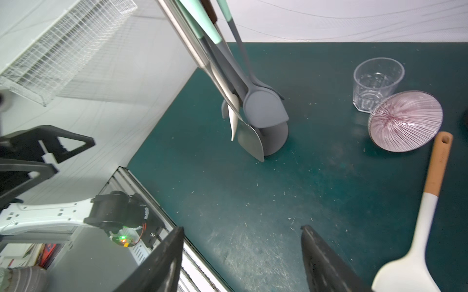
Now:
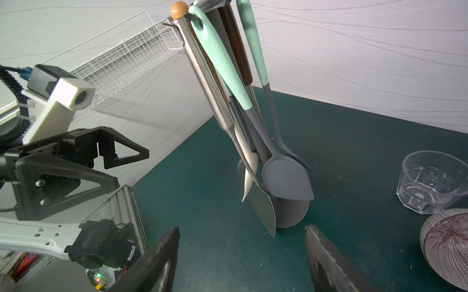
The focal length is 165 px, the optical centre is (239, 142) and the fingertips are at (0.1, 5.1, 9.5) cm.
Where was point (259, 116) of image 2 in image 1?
[230, 53]
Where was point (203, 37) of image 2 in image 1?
out of view
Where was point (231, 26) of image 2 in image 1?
out of view
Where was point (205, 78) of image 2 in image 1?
[174, 17]
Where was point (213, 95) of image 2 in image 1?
[184, 33]
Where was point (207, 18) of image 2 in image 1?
out of view
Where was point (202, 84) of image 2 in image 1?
[172, 24]
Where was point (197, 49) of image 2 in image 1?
out of view
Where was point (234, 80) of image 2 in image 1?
[200, 13]
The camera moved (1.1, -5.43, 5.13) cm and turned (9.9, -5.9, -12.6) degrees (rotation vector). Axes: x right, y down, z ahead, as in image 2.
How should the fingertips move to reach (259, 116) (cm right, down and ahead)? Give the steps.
In image 1: (230, 53)
Lens distortion: small, but non-square pixels can throw off triangulation
Estimated depth ≈ 25.4 cm
Right of the camera ≈ 3.1 cm
Down from the camera ≈ -3.7 cm
From the fingertips = (right, down, depth) - fingertips = (3.1, -3.7, 25.4) - (0.1, 5.1, 9.5) = (3.0, -8.8, 15.9) cm
Would closing now pinch that exact spot? no
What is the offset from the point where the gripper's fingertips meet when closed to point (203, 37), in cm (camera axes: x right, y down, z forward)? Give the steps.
In image 1: out of view, so can't triangulate
Estimated depth ≈ 15.4 cm
Right of the camera ≈ -3.4 cm
Down from the camera ≈ -9.2 cm
From the fingertips = (right, down, depth) - fingertips = (-3.4, -9.2, 15.4) - (0.1, 5.1, 9.5) = (-3.5, -14.3, 5.9) cm
Would closing now pinch that exact spot? no
